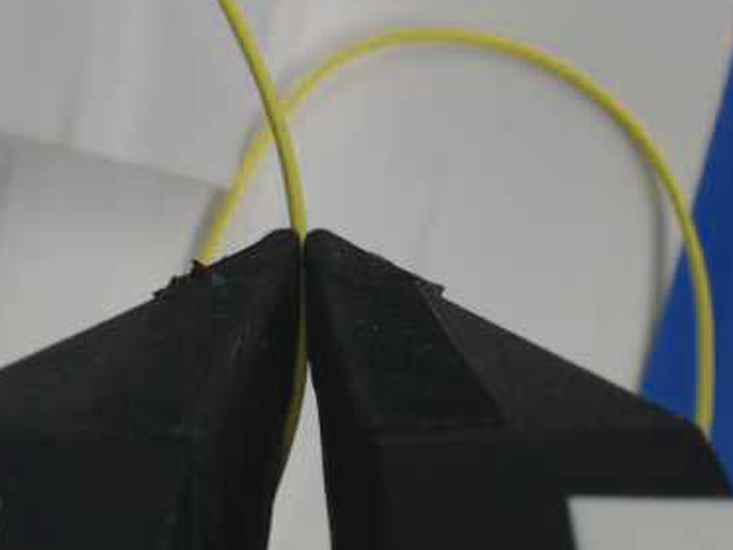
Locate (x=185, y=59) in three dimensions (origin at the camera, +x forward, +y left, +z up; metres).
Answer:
(0.213, 0.031, 0.037)

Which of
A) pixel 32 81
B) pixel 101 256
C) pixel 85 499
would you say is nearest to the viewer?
pixel 85 499

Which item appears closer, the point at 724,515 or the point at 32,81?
the point at 724,515

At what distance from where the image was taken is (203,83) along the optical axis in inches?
8.45

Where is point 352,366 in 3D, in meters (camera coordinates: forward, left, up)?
(0.101, 0.001, -0.007)

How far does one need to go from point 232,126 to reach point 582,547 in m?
0.157

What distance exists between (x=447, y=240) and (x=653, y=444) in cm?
17.4

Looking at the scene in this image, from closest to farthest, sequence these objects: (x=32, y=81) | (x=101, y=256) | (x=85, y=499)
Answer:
(x=85, y=499) < (x=32, y=81) < (x=101, y=256)

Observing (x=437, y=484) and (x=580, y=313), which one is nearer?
(x=437, y=484)

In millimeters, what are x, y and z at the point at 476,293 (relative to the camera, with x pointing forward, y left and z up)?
(253, -22, -4)

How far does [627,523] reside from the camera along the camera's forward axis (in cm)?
7.2

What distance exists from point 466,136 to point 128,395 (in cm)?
17.2

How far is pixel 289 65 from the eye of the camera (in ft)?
0.794

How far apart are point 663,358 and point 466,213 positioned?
0.167ft

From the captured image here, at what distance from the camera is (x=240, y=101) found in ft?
0.710

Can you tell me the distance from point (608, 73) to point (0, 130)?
119 mm

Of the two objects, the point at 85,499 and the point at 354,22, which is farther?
the point at 354,22

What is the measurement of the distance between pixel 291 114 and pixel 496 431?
171 mm

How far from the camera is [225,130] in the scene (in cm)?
21.8

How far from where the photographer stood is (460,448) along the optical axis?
0.077 meters

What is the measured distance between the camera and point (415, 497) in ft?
0.241

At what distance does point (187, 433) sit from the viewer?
0.249 ft

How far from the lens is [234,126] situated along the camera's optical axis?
0.715 ft
